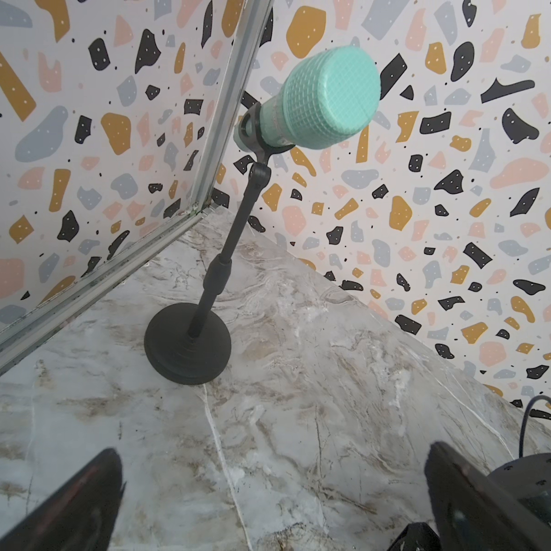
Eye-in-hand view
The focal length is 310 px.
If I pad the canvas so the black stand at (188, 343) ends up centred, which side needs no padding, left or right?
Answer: right
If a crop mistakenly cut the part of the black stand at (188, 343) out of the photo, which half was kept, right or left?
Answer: right
